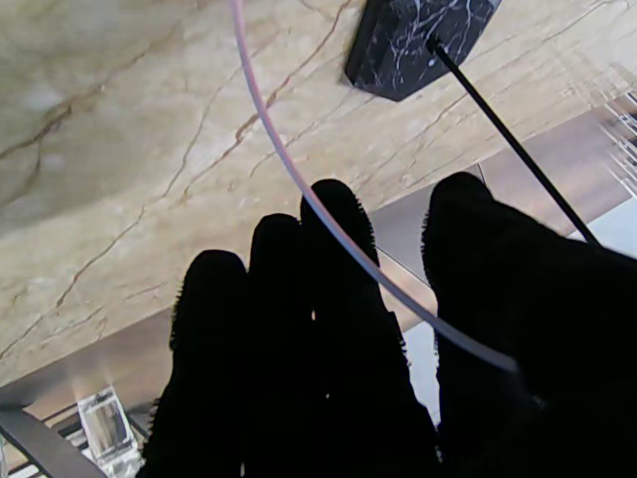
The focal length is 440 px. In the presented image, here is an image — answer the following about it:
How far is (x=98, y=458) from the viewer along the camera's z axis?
0.425 meters

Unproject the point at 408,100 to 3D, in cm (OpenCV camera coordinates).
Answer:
(6.5, -9.9, 30.6)

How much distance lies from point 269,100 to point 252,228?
0.145 m

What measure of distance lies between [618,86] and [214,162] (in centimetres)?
54.1

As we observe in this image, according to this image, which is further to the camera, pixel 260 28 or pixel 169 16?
pixel 260 28

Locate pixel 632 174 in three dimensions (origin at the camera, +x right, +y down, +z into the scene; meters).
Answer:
(0.496, -0.103, 0.633)

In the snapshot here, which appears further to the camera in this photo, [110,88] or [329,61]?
[329,61]

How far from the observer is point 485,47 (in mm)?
293

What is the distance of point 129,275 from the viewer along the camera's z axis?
0.336 metres

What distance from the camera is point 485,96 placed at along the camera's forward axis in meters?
0.359

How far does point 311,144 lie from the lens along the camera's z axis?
29.7cm

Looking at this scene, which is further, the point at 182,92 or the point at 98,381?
the point at 98,381

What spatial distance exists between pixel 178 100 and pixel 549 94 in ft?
1.258

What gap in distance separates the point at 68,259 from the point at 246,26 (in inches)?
7.11

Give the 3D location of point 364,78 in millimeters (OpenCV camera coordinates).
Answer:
(26, -89, 239)

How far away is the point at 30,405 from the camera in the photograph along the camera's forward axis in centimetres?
44.4

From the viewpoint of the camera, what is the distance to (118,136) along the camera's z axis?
0.213m

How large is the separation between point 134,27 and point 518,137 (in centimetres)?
45.4

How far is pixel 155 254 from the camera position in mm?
327

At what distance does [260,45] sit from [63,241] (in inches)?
6.19

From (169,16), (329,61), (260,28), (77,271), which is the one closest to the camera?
(169,16)

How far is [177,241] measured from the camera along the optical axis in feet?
1.071

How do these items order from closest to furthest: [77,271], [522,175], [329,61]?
[329,61], [77,271], [522,175]
